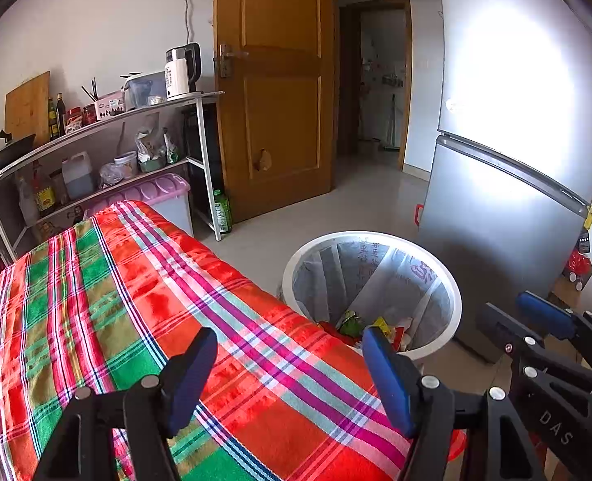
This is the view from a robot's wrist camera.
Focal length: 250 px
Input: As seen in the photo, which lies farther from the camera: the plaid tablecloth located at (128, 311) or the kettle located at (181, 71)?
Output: My answer is the kettle.
